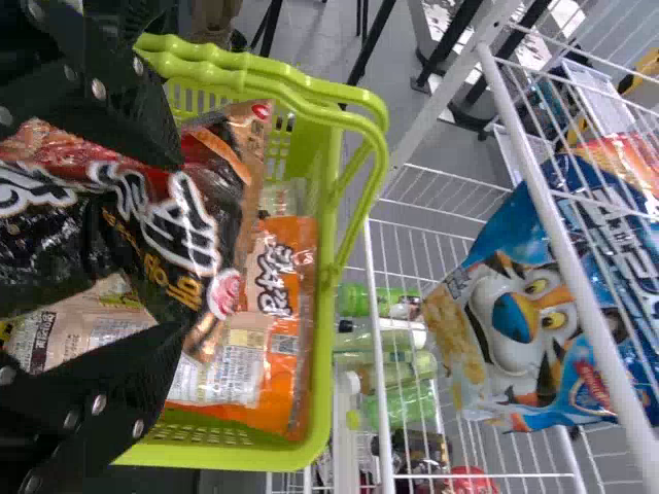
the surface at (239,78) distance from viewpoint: 20.5 centimetres
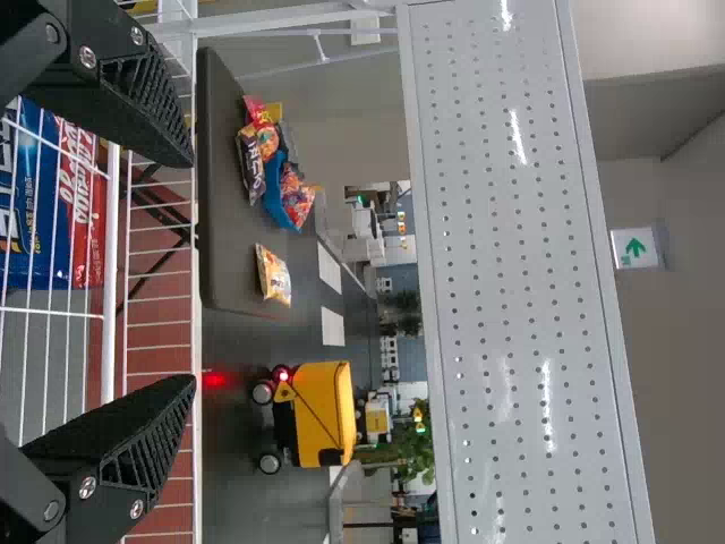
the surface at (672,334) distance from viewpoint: 216.6 centimetres
